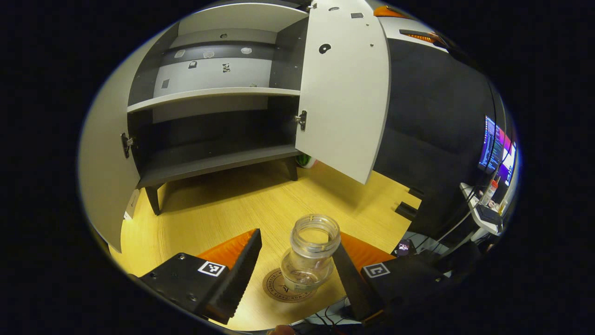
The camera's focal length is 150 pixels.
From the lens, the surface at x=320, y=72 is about 27.7 cm away.
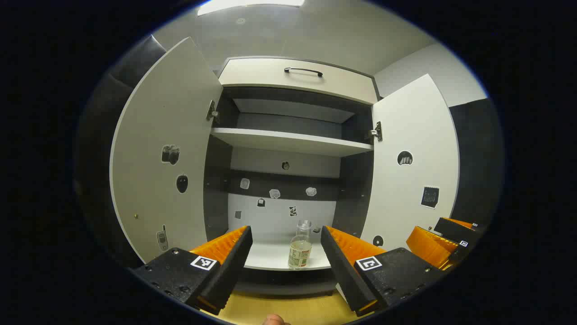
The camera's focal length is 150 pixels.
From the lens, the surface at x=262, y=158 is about 59.3 cm away.
